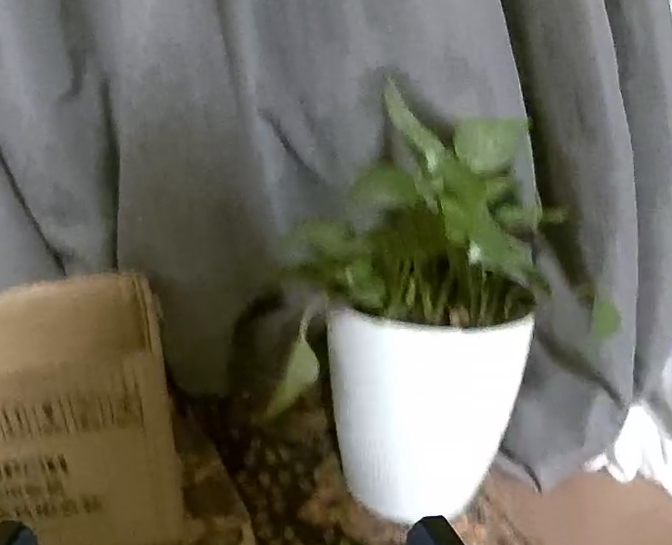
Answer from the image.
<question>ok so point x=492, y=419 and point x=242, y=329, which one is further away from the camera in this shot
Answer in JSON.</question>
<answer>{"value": "point x=242, y=329"}</answer>
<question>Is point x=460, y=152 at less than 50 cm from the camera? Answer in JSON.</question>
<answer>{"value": true}</answer>
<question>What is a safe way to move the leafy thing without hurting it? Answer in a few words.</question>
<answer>Grip the pot and keep it upright</answer>
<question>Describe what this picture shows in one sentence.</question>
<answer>A green leafy plant in a white pot stands on a mottled brown surface in front of a grey curtain, with an open cardboard box to its left.</answer>
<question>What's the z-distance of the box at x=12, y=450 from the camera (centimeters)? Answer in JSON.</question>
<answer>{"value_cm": 26.0}</answer>
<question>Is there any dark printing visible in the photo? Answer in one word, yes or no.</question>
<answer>Yes</answer>
